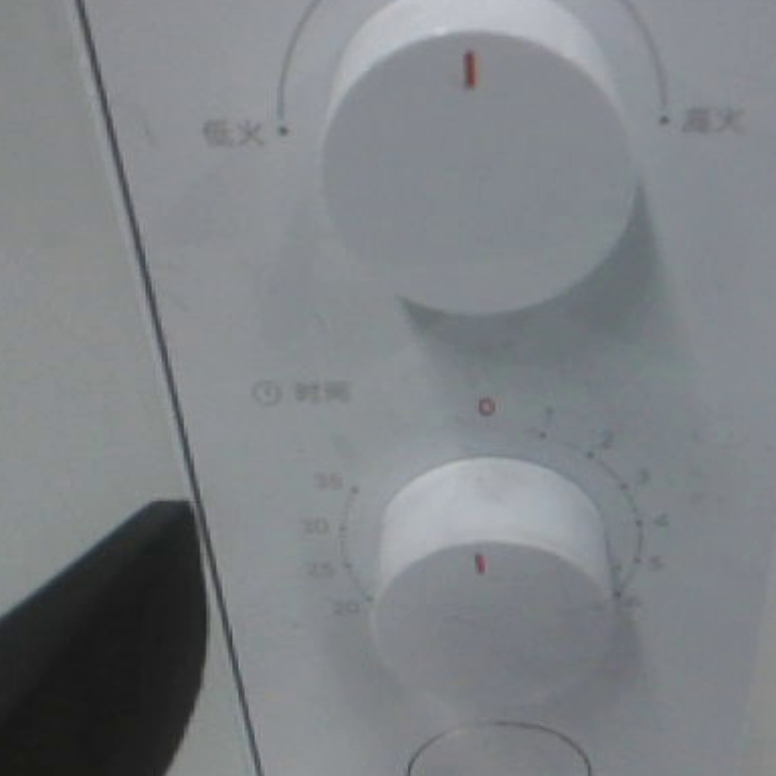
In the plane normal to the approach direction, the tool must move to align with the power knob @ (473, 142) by 0.2 centimetres left and 4.8 centimetres up.
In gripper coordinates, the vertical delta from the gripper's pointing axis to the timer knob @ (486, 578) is 1.9 centimetres down.
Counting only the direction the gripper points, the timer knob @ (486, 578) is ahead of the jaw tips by 2.0 centimetres.
